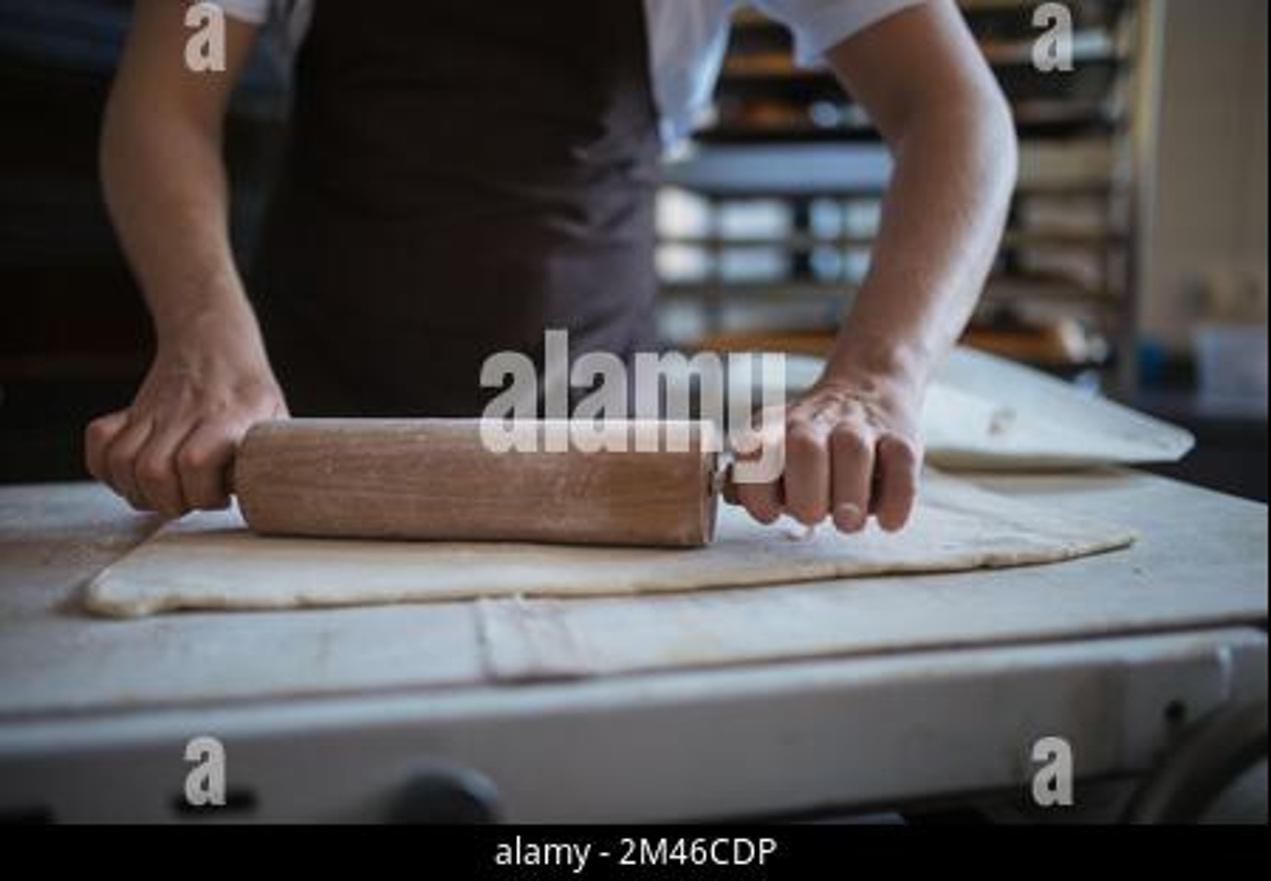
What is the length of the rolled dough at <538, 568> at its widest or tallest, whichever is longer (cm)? 56.5 centimetres
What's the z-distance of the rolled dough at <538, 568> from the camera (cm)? 89.3 centimetres
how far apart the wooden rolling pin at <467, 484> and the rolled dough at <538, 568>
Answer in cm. 8.0 centimetres
